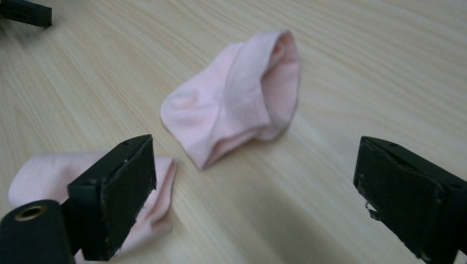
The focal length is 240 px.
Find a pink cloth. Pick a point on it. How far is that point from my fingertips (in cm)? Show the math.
Where the fingertips would meet: at (252, 145), depth ≈ 11.2 cm
Pink cloth: at (232, 107), depth ≈ 15.4 cm
Ahead = object depth − fingertip depth = 15.4 − 11.2 = 4.2 cm
Right of the fingertips ≈ -0.9 cm
Down from the fingertips ≈ -2.2 cm
Total distance = √(ahead² + right² + down²) = √(4.2² + (-0.9)² + (-2.2)²) = 4.8 cm
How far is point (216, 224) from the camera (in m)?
0.151
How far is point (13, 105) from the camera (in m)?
0.230
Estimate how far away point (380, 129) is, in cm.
15.9
